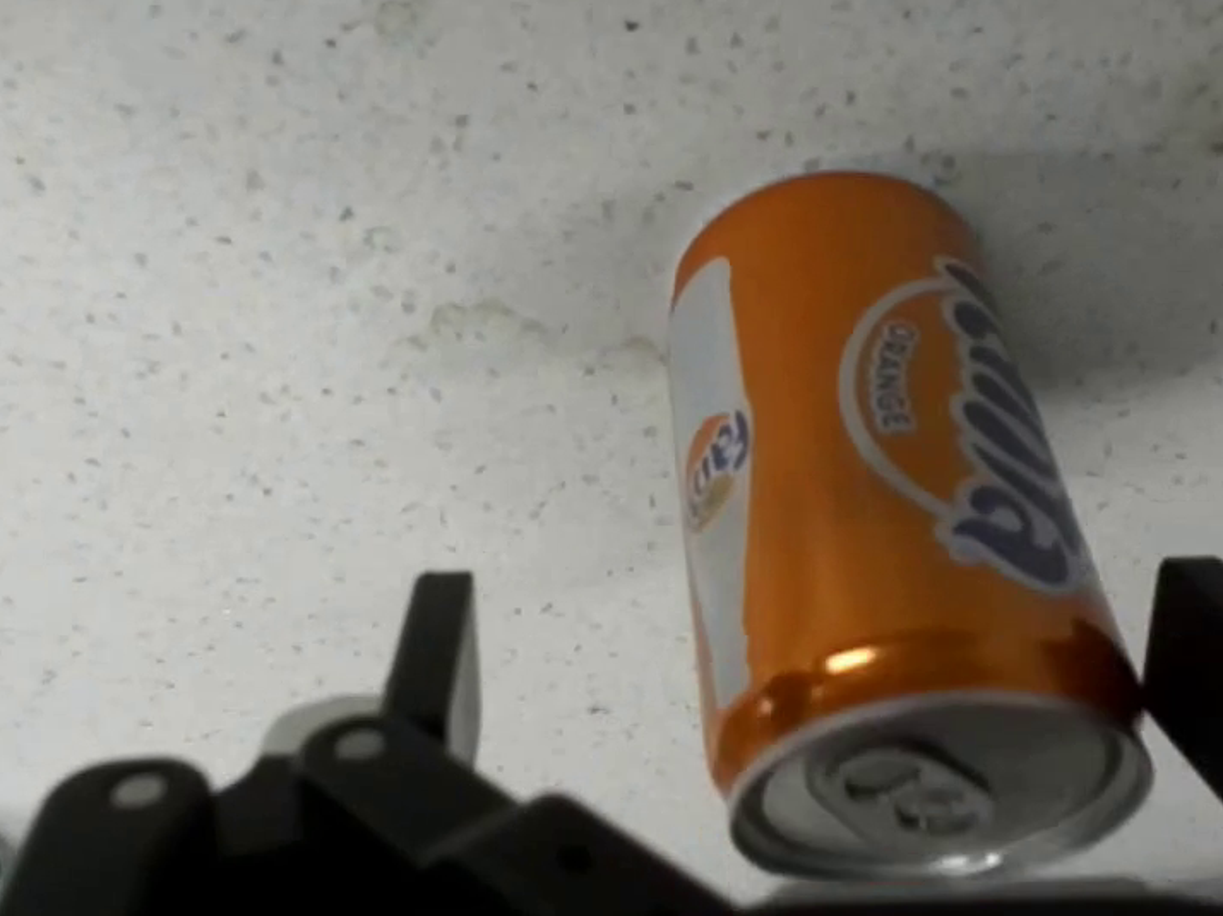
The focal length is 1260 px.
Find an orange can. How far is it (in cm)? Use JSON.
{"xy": [918, 684], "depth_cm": 14.3}
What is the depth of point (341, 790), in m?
0.11
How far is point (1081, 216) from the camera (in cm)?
21.2
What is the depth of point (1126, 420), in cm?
24.9
